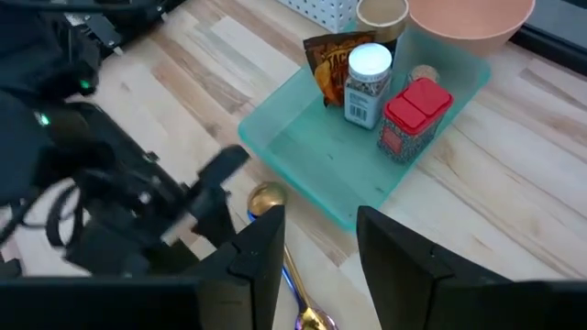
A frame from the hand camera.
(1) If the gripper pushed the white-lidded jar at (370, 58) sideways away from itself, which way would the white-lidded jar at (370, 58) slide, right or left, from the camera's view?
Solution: right
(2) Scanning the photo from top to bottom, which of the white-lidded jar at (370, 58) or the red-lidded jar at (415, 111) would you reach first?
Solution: the white-lidded jar
